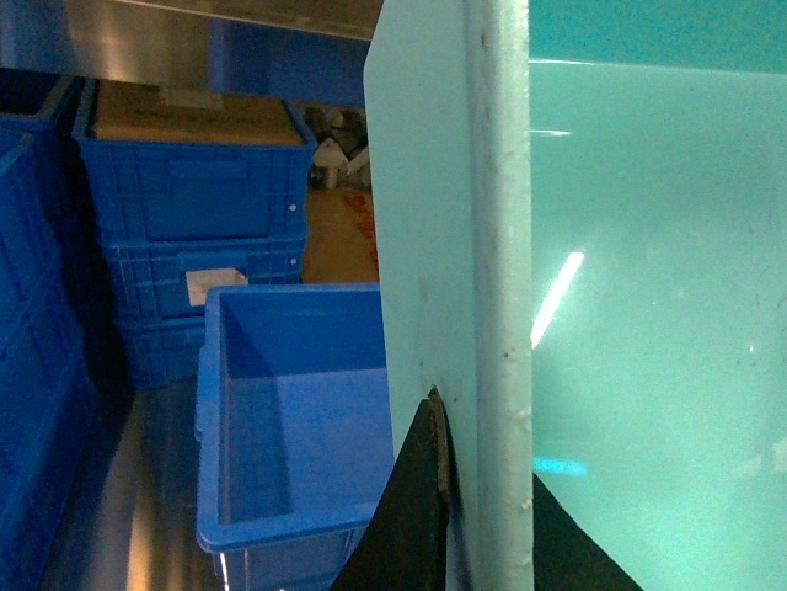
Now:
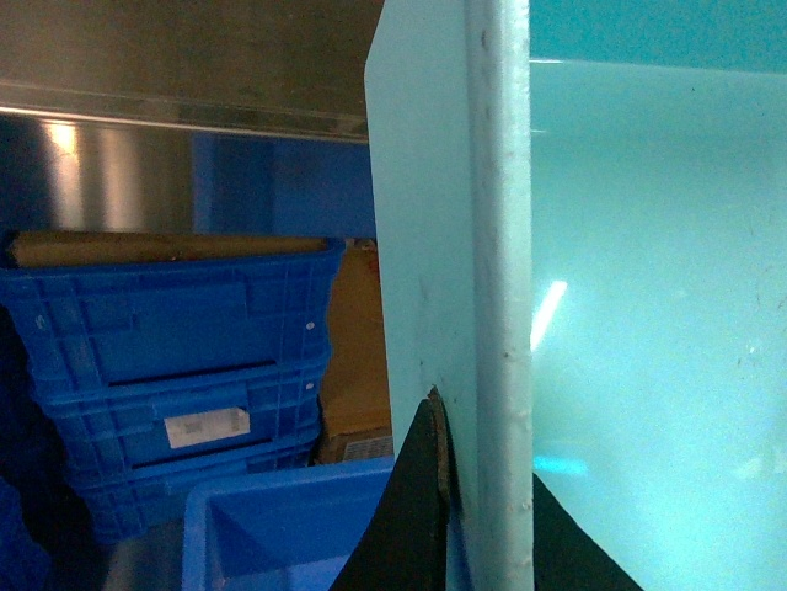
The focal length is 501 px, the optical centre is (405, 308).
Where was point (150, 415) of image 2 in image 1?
[177, 266]
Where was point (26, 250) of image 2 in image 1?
[103, 129]
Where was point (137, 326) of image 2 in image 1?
[171, 192]
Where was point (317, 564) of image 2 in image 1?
[298, 377]
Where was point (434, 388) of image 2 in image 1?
on the gripper
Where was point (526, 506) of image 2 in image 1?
on the gripper
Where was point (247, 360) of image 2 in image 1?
[248, 231]
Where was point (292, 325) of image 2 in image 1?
[279, 203]
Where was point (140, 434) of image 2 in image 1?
[169, 285]
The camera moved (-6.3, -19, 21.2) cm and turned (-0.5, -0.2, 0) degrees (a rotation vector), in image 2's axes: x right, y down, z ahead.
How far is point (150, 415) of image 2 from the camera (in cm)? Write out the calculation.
Match in image 1: (177, 266)
Lens distortion: small
With the camera's turn undone = (177, 266) rotated by (0.5, 0.2, 0) degrees = (179, 262)
Disparity in y = 262 - 415 = -153 px
Pixels from centre = 262 - 308 = -46 px
Depth = (focal length * move down - pixels from centre * move ahead) / disparity = (501 * (-19) - (-46) * 21.2) / (-153) = (-9519 - (-975.2)) / (-153) = -8543.8 / (-153) = 55.8 cm
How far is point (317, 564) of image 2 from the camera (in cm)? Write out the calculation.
Match in image 1: (298, 377)
Lens distortion: small
With the camera's turn undone = (298, 377) rotated by (0.5, 0.2, 0) degrees = (300, 373)
Disparity in y = 373 - 564 = -191 px
Pixels from centre = 373 - 308 = 65 px
Depth = (focal length * move down - pixels from centre * move ahead) / disparity = (501 * (-19) - 65 * 21.2) / (-191) = (-9519 - 1378) / (-191) = -10897 / (-191) = 57.1 cm
